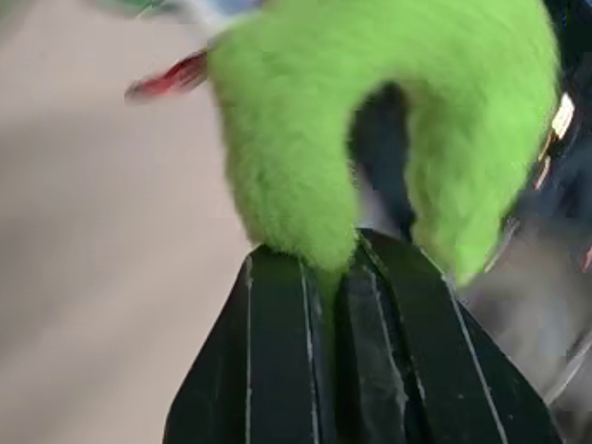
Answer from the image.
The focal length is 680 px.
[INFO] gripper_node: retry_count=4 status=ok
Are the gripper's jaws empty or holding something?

They are holding part of a fuzzy object.

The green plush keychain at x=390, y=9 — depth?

3 in

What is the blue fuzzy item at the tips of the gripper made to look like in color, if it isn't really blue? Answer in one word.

Green

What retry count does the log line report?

4 retries

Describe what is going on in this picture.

A dark gripper with worn, pale edges reaches up from the bottom and pinches a fuzzy lime-green object. A pale, plain surface is on the left, and a blurry jumble of dark and shiny things is on the right. A blurred red item pokes out near the upper left of the green object.

